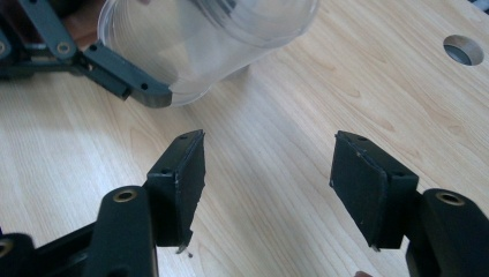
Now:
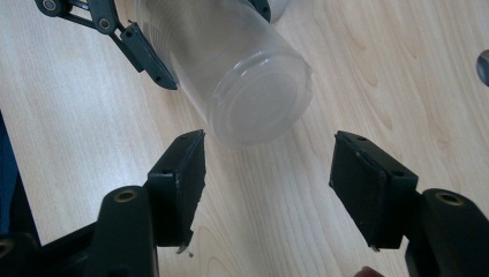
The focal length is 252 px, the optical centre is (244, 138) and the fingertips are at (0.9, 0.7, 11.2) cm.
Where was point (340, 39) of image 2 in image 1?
[309, 68]
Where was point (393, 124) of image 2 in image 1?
[394, 125]
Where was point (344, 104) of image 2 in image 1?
[336, 121]
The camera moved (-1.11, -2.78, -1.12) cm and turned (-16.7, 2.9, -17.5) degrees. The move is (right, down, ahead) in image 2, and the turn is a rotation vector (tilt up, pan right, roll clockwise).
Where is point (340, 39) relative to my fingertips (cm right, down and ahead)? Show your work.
Same point in image 1: (309, 68)
Lens distortion: small
Corrected for the turn = (309, 68) rotated by (16.7, -2.9, 17.5) degrees = (335, 7)
Disparity in y = 7 − 39 = -32 px
Pixels from centre = 7 − 138 = -131 px
Depth = (focal length × move down − pixels from centre × move ahead) / disparity = (252 × (-2.78) − (-131) × (-1.12)) / (-32) = (-700.56 − 146.72) / (-32) = -847.28 / (-32) = 26.5 cm
Right of the camera ≈ 10.3 cm
Down from the camera ≈ -10.4 cm
Offset = (right, down, depth) − fingertips = (10.3, -10.4, 26.5) − (0.9, 0.7, 11.2) = (9.4, -11.1, 15.3) cm
Is that point where the fingertips would close? no
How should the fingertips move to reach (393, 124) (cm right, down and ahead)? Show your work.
Same point in image 1: (394, 125)
Lens distortion: small
Corrected for the turn = (394, 125) rotated by (16.7, -2.9, 17.5) degrees = (390, 96)
Disparity in y = 96 − 124 = -28 px
Pixels from centre = 96 − 138 = -42 px
Depth = (focal length × move down − pixels from centre × move ahead) / disparity = (252 × (-2.78) − (-42) × (-1.12)) / (-28) = (-700.56 − 47.04) / (-28) = -747.6 / (-28) = 26.7 cm
Right of the camera ≈ 16.0 cm
Down from the camera ≈ -1.5 cm
Offset = (right, down, depth) − fingertips = (16.0, -1.5, 26.7) − (0.9, 0.7, 11.2) = (15.1, -2.2, 15.5) cm
Is that point where the fingertips would close? no
